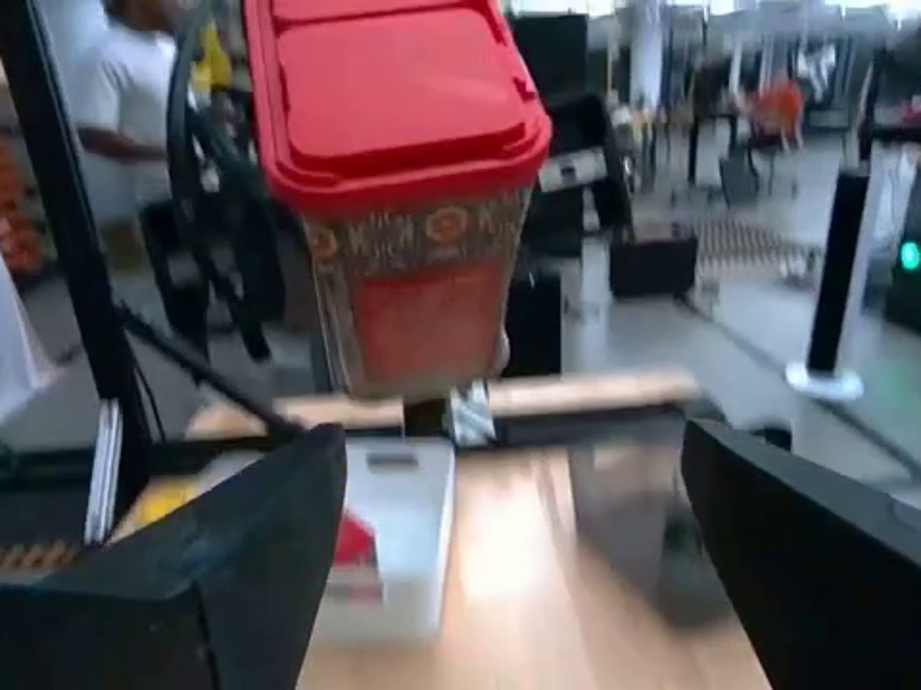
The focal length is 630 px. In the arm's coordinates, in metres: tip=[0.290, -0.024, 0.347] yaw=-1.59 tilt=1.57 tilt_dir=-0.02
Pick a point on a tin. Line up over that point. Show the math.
Tin: at (400, 183)
Spot straight below the gripper: (513, 449)
Gap right in the picture ~ -0.016 m
Gap up in the picture ~ -0.001 m
Picture right, in the arm's axes = (cos(yaw), sin(yaw)) = (cos(-1.59), sin(-1.59)) = (-0.019, -1.000)
Picture up, in the arm's axes = (-sin(yaw), cos(yaw)) = (1.000, -0.019)
Move = gap right * picture right + gap up * picture up = -0.016 * (-0.019, -1.000) + (-0.001) * (1.000, -0.019) = (-0.001, 0.016) m
Target = tip + move = (0.290, -0.024) + (-0.001, 0.016) = (0.289, -0.008) m
Distance to move = sqrt((-0.001)**2 + 0.016**2) = 0.016 m
Lined up before moving (within 0.02 m)? 0.016 < 0.02, so yes
